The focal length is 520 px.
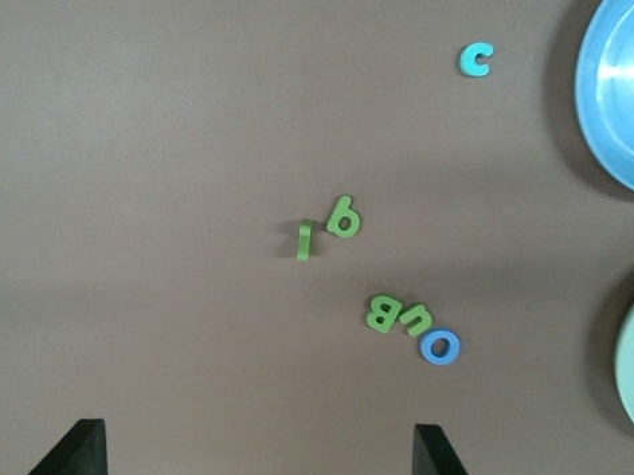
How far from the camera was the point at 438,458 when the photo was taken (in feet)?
0.416

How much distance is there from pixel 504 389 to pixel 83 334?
1.254 ft

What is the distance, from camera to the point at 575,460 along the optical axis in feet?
1.618

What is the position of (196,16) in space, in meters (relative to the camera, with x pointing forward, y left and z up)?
(0.403, 0.093, 0.171)

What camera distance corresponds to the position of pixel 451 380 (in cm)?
47.2

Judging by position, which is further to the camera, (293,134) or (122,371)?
(122,371)

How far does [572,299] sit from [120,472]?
0.445 m

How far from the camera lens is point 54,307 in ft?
1.461

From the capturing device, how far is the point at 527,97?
42.4 centimetres

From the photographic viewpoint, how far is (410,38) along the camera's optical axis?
0.412m

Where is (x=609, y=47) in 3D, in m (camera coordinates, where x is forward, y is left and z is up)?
(0.410, -0.223, 0.145)

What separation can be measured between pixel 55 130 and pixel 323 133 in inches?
8.57

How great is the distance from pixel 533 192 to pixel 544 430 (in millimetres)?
223

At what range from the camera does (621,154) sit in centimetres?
42.7

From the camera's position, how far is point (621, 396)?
45.2cm

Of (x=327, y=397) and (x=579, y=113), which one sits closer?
(x=579, y=113)

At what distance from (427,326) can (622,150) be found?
0.211 metres

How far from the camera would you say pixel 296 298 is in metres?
0.452

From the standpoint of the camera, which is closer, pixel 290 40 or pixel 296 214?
pixel 290 40

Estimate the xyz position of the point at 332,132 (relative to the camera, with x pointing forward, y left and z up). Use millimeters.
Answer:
(424, -12, 85)

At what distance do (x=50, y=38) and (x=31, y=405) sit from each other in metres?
0.324
